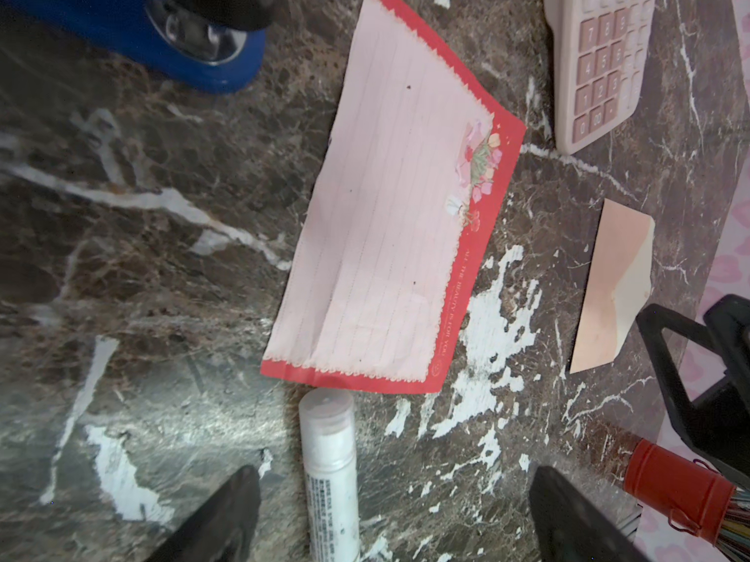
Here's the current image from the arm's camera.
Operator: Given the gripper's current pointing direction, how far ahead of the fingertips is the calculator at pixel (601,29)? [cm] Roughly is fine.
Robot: Approximately 20 centimetres.
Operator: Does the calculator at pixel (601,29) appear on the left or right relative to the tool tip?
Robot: right
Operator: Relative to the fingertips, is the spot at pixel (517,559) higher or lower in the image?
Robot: Lower.
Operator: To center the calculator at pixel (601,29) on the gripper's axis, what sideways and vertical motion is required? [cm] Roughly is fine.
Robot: Right 14 centimetres, then up 13 centimetres.
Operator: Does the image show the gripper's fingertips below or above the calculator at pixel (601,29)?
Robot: Below.
